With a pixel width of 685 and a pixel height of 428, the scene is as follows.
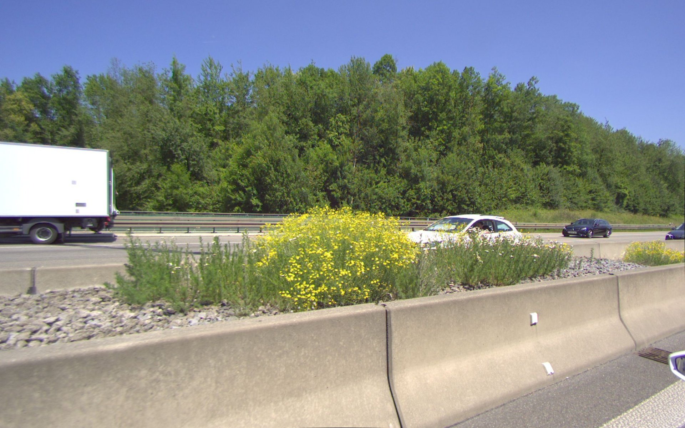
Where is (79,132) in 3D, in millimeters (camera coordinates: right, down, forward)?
(-36579, -11206, 48441)

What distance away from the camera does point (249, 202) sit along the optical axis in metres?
28.4

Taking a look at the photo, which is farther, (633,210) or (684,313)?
(633,210)

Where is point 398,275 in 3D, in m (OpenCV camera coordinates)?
(0.52, 0.55, 3.41)

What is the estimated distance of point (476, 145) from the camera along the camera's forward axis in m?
44.6

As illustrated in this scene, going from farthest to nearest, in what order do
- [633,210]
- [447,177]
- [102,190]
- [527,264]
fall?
[633,210] > [447,177] > [102,190] > [527,264]

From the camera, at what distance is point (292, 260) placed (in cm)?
340

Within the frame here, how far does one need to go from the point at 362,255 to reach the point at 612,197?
80151 mm

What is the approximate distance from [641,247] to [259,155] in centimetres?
2508

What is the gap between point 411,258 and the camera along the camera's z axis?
129 inches

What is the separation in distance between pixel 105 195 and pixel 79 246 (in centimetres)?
275

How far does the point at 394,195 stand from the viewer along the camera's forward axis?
3763 centimetres

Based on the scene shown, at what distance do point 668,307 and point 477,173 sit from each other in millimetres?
39892

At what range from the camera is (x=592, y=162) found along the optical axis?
66537 mm

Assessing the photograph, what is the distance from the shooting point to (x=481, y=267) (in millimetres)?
4017

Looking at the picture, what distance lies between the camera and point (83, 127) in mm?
48389

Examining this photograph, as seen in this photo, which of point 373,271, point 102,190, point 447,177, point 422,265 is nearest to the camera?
point 373,271

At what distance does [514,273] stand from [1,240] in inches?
646

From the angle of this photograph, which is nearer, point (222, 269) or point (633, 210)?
point (222, 269)

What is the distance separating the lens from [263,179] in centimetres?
2783

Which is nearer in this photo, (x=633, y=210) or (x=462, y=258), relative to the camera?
(x=462, y=258)

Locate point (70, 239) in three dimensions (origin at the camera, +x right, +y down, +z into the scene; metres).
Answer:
(-10.46, 0.84, 13.39)

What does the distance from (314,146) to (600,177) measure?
2288 inches
